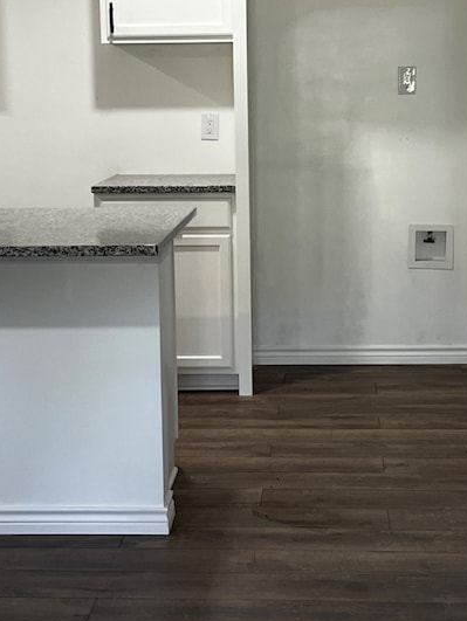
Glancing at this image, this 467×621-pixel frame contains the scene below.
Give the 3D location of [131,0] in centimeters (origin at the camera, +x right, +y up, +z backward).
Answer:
(-43, 130, -441)

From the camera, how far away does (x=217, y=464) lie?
363 centimetres

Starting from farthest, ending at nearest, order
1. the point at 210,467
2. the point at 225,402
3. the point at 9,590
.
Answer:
the point at 225,402
the point at 210,467
the point at 9,590

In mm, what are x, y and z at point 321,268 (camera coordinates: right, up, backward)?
(397, 190, -4762)

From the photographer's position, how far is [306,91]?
4.62 m

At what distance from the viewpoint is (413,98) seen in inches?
180

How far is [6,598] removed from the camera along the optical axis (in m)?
2.74

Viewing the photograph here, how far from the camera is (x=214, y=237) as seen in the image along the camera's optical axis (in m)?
4.42

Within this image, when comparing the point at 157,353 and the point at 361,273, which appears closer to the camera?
the point at 157,353

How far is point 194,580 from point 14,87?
9.27ft

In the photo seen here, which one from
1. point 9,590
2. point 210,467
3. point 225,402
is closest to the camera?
point 9,590

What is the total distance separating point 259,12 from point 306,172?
72 cm

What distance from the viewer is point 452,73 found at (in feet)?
14.9

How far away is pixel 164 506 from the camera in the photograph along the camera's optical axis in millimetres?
3072

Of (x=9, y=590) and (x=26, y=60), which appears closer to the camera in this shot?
(x=9, y=590)

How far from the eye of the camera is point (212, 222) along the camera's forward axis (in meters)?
4.40

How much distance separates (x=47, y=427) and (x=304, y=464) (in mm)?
980

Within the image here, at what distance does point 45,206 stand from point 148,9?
108 cm

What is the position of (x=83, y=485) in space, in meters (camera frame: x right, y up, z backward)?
(-0.43, -0.50, -3.07)

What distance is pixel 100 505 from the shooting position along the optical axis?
3077 mm

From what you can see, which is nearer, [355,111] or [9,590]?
[9,590]

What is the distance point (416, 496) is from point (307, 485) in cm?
35

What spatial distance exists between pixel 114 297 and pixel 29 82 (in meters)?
2.22
